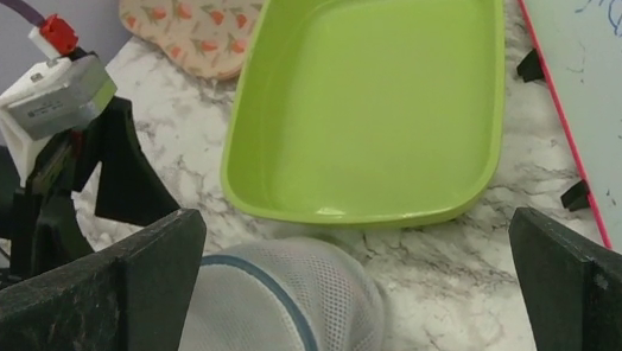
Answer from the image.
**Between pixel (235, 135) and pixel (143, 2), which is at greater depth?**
Pixel (143, 2).

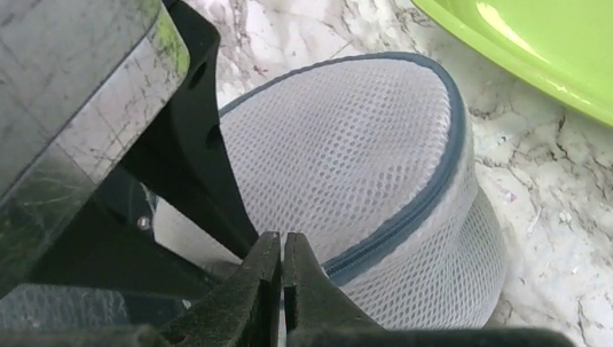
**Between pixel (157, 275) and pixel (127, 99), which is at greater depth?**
Pixel (157, 275).

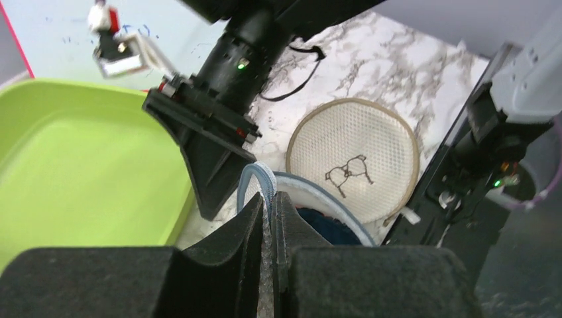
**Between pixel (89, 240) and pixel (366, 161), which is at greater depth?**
Pixel (89, 240).

